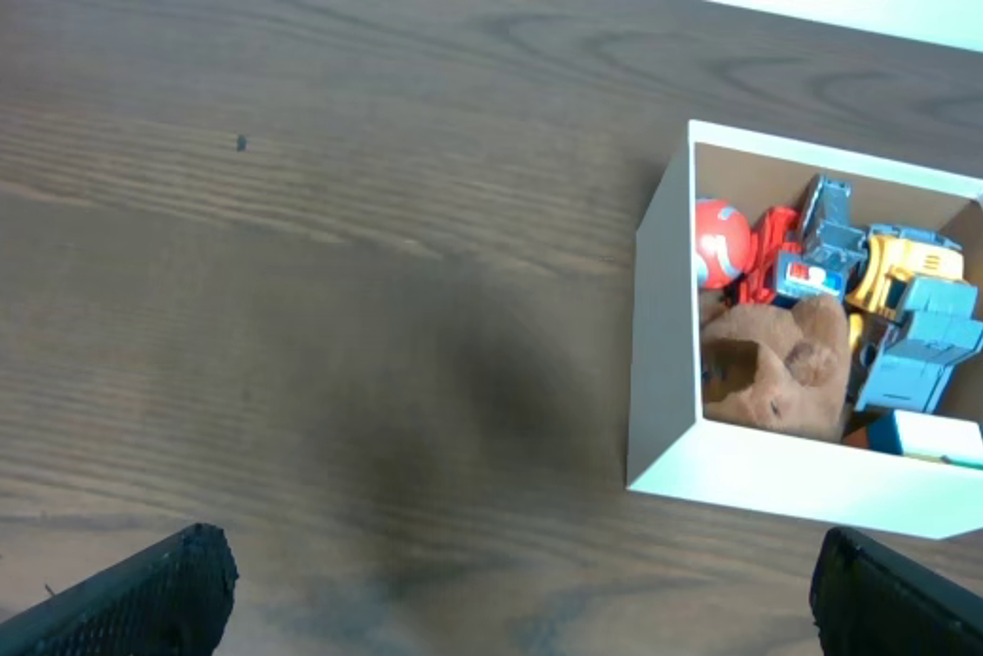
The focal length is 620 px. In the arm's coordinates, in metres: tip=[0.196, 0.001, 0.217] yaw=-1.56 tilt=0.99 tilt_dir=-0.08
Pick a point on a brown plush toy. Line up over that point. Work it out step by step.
Brown plush toy: at (777, 349)
Where the gripper would land: (443, 650)
Gap right in the image ≈ 0.150 m
Gap up in the image ≈ 0.130 m
Image right, in the arm's axes = (cos(yaw), sin(yaw)) = (cos(-1.56), sin(-1.56)) = (0.011, -1.000)
Image up, in the arm's axes = (-sin(yaw), cos(yaw)) = (1.000, 0.011)
Move = gap right * image right + gap up * image up = 0.150 * (0.011, -1.000) + 0.130 * (1.000, 0.011) = (0.132, -0.149) m
Target = tip + move = (0.196, 0.001) + (0.132, -0.149) = (0.328, -0.148) m
Length of the move = sqrt(0.132^2 + (-0.149)^2) = 0.199 m
Lined up before the move (within 0.02 m)? 0.199 >= 0.02, so no
